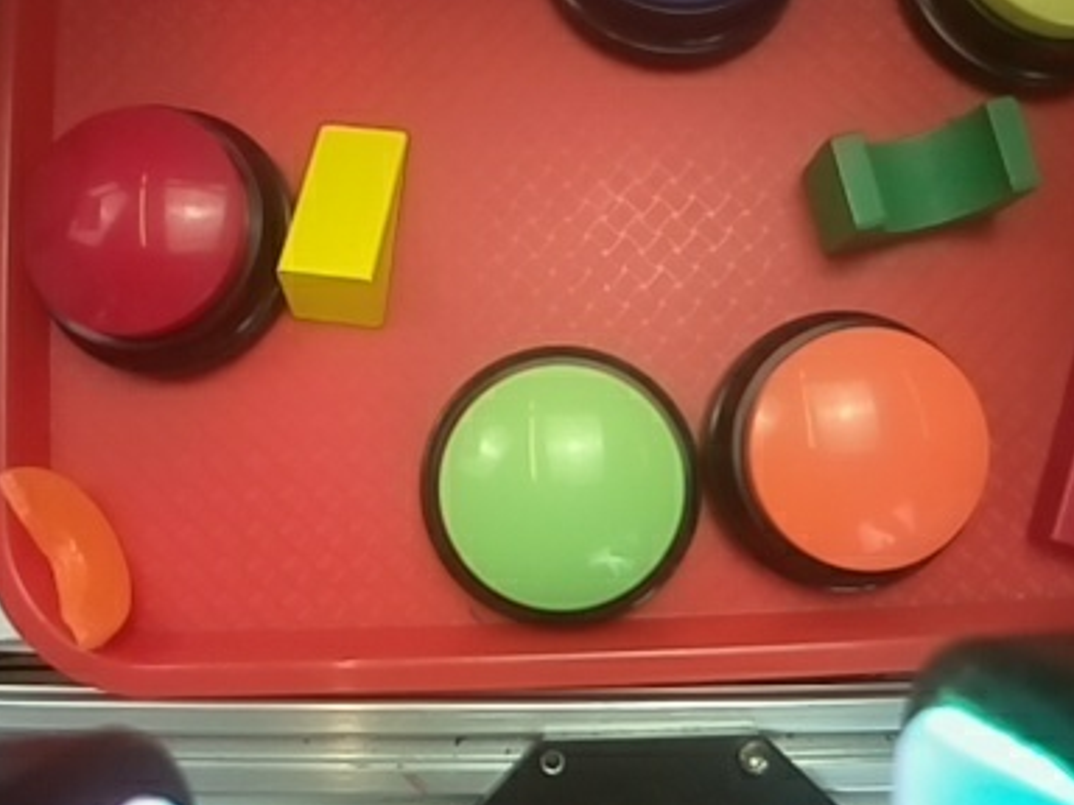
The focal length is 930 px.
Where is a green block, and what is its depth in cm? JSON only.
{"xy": [913, 171], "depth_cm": 29.1}
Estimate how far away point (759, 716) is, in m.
0.286
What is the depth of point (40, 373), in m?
0.295
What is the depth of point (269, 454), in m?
0.297
